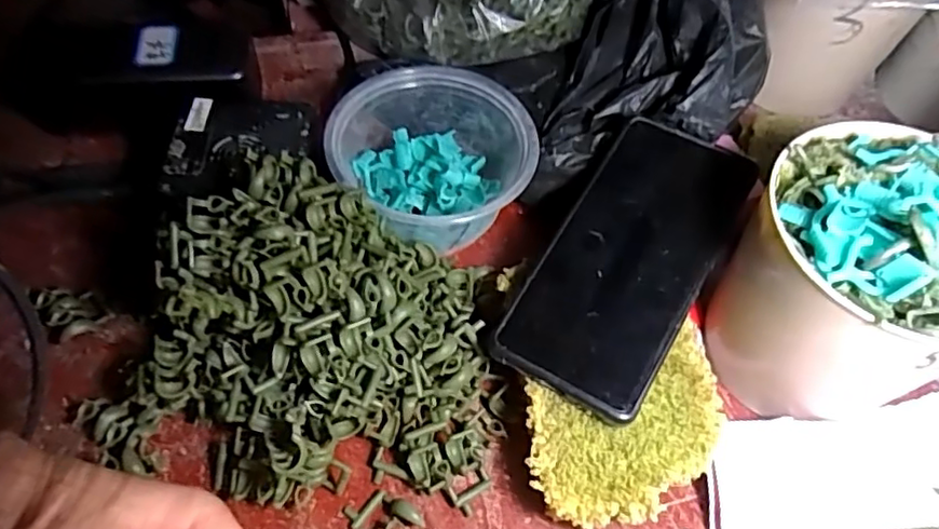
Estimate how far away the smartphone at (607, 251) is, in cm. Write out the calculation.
Edges: (693, 137), (556, 391)
Real size across the view ≈ 14.8 cm
Size in pixels = √((693 − 556)² + (391 − 137)²) = 289 px
Focal length ≈ 650 px
Depth = focal length × real size / size in pixels = 650 × 14.8 / 289 = 33.3 cm
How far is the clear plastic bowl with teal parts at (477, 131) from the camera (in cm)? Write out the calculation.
Edges: (350, 89), (496, 220)
Real size across the view ≈ 11.4 cm
Size in pixels = √((496 − 350)² + (220 − 89)²) = 196 px
Depth = focal length × real size / size in pixels = 650 × 11.4 / 196 = 37.8 cm
